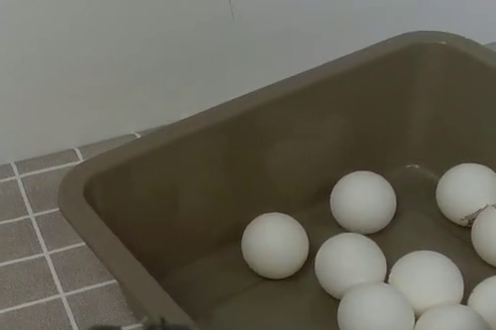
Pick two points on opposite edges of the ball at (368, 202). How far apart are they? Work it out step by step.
Physical size ~ 4.0 cm
Opposite edges: (329, 202), (396, 202)
Size in pixels = 396 - 329 = 67 px
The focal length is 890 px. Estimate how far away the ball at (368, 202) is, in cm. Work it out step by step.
Distance from the camera = focal length * physical size / size in pixels = 890 * 4.0 / 67 = 53.1 cm
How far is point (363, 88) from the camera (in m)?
0.567
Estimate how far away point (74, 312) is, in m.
0.525
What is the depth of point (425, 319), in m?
0.473
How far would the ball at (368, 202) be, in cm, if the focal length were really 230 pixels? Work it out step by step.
Distance from the camera = focal length * physical size / size in pixels = 230 * 4.0 / 67 = 13.7 cm
